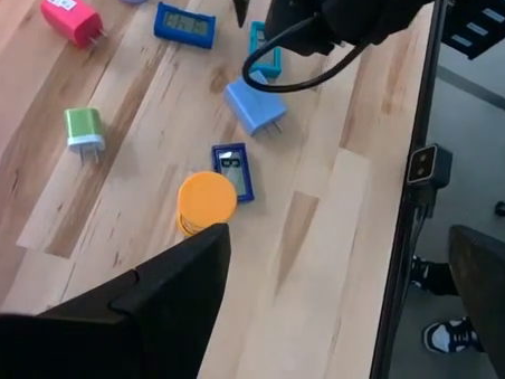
With the photo rotated by two full turns, is the red block at pixel 70,16 to the left or right of the blue rectangle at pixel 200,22? Answer in JSON.
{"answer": "left"}
Which object has less sideways clearance from the picture's left border, the red block at pixel 70,16 or the blue rectangle? Answer in JSON.
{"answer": "the red block"}
